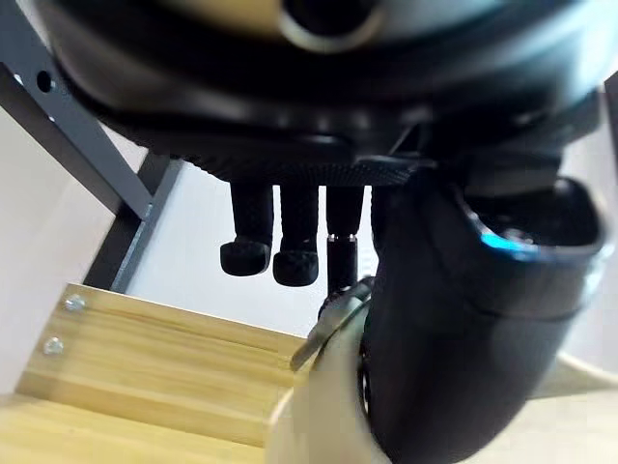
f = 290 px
<question>The spot at (334,300) from the spot at (291,141), distance (cm)? Leave out the unit.</question>
<answer>6.6</answer>
<question>How much distance separates the camera from the spot at (291,141) (cm)? Leave out the unit.</question>
<answer>5.2</answer>
<question>Which object has the greater depth, the spot at (367,395) or the spot at (574,38)?</question>
<answer>spot at (367,395)</answer>
<question>From the camera, how far is the spot at (436,387) (cm)? Leave out the unit.</question>
<answer>4.9</answer>
<question>If I drew a straight line from the spot at (367,395) to the spot at (436,387), how long would it be (cm)? Leave out the unit.</question>
<answer>2.1</answer>
<question>What's the z-distance of the spot at (514,353) from the camera (cm)? Leave out the unit.</question>
<answer>4.2</answer>
